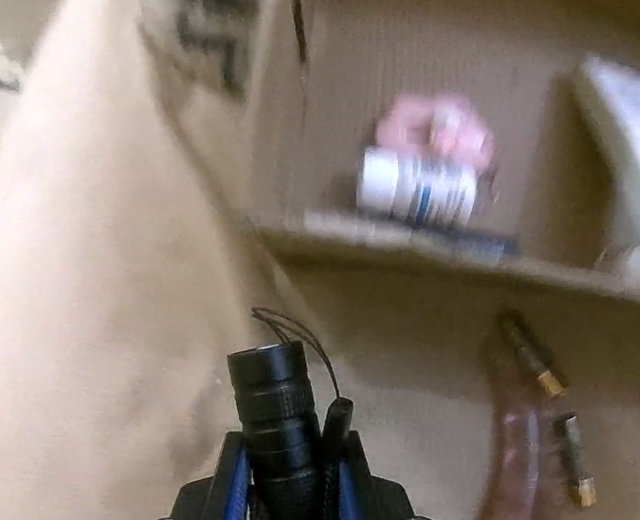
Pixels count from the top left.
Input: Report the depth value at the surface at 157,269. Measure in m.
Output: Maybe 0.189 metres.
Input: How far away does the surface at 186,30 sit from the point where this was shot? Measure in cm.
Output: It's about 21.3 centimetres away.
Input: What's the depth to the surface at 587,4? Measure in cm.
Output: The camera is 20.6 centimetres from the surface at 587,4.
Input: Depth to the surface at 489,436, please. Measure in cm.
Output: It's roughly 16.7 centimetres from the lens.
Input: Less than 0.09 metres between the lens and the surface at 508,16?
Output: no
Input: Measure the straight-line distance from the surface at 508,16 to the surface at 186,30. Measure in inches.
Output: Best guess: 6.9 inches.
